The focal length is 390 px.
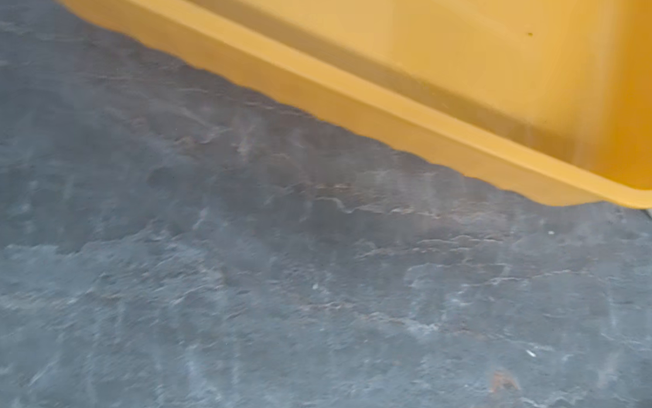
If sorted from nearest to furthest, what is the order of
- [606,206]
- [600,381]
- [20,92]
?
[20,92] → [600,381] → [606,206]

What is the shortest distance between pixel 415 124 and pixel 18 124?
0.188 m

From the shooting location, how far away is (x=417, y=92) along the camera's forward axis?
0.780 feet

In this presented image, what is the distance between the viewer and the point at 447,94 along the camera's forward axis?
0.790 feet

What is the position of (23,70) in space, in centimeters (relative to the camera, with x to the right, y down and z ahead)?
(-14.7, -6.0, 20.8)

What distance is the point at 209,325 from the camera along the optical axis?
7.81 inches

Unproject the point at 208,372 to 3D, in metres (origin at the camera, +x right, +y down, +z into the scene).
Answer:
(-0.058, 0.079, 0.194)

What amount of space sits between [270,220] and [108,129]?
91 millimetres

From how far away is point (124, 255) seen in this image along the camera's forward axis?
0.651 feet

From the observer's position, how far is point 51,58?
8.30 inches

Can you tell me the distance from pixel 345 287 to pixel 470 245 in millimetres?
80

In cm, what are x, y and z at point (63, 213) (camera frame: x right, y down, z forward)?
(-12.6, 0.5, 19.8)

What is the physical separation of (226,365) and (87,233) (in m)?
0.091

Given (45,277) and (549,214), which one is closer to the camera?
(45,277)

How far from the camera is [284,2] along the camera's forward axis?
23.3cm

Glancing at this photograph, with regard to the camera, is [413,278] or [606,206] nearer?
[413,278]

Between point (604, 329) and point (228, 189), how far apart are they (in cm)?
24.5

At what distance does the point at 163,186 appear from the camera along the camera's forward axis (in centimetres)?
20.8

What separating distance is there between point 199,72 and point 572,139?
231 millimetres

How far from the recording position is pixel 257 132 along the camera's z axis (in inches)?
8.71

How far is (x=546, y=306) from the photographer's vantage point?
0.231 m

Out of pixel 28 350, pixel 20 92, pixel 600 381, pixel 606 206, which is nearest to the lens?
pixel 28 350
